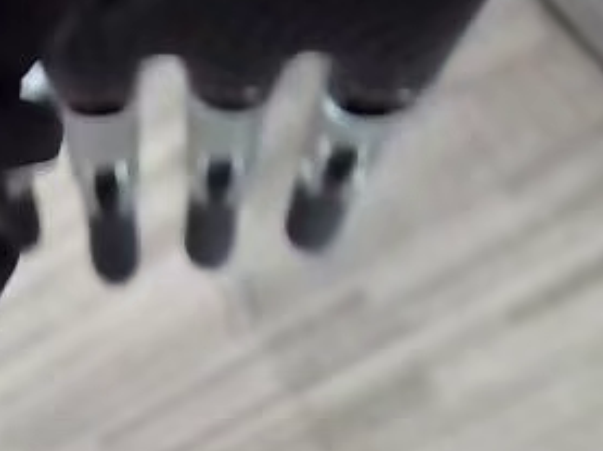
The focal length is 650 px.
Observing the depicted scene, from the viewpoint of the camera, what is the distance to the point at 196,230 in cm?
17.6

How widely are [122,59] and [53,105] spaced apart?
23 millimetres

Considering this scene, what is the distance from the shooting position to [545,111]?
680 millimetres

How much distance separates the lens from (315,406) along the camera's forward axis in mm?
645

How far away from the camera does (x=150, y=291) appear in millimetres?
753

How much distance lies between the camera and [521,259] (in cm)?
64.5

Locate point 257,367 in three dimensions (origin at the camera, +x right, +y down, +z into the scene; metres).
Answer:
(-0.045, 0.147, 0.679)

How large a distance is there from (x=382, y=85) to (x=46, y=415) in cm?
74.1

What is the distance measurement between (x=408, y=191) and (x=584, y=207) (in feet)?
0.499

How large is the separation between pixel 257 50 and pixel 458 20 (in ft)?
0.086

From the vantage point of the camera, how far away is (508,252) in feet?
2.137

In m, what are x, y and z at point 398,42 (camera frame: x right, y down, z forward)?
(0.011, -0.022, 0.088)

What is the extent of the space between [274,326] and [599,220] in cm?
30.2

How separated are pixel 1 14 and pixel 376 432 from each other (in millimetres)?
620

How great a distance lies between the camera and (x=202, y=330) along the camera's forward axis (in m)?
0.715

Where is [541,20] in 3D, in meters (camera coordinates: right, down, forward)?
(0.214, -0.183, 0.705)

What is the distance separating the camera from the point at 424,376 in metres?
0.628

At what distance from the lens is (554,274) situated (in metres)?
0.628
